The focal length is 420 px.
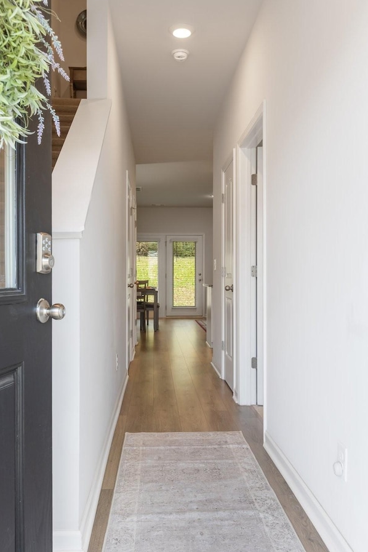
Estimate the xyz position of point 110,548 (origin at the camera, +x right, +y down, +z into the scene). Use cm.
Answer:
(-27, 98, 151)

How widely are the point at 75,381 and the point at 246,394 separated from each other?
202 cm

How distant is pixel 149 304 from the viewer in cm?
762

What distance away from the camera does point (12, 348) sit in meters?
0.91

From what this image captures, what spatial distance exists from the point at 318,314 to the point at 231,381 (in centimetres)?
212

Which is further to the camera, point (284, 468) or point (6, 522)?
point (284, 468)

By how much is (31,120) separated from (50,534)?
3.52 feet

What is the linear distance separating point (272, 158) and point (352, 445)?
1.56 m

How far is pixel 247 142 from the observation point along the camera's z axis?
3157 mm

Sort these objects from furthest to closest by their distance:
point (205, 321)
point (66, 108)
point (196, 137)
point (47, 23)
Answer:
point (205, 321), point (196, 137), point (66, 108), point (47, 23)

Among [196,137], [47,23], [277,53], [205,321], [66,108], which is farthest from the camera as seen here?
[205,321]

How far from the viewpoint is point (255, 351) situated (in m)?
3.25

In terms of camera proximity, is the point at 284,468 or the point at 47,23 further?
the point at 284,468

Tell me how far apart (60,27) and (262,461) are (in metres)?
5.04

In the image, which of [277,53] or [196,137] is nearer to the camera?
[277,53]

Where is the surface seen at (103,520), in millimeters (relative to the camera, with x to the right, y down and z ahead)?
(-327, 989, 1690)

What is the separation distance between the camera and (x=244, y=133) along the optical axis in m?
3.10

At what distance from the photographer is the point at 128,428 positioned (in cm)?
274

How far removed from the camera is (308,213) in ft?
5.87

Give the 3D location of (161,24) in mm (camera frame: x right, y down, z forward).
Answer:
(-152, -1699, 2892)

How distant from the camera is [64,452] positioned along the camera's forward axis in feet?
4.85

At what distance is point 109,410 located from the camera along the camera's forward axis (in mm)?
2488

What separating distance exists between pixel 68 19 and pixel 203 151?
2206 millimetres
